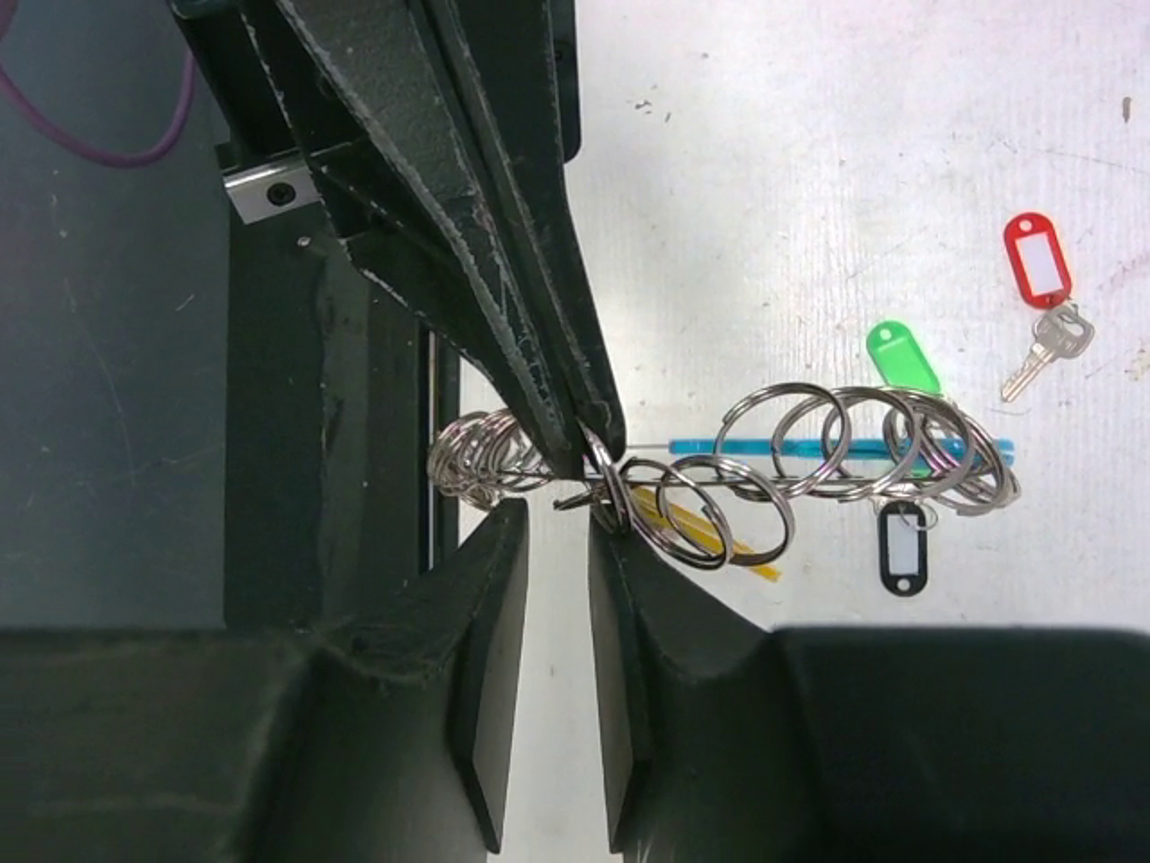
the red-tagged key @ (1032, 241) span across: 22mm
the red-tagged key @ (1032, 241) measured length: 48mm
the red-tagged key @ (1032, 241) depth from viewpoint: 348mm
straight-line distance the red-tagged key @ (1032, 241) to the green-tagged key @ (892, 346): 83mm
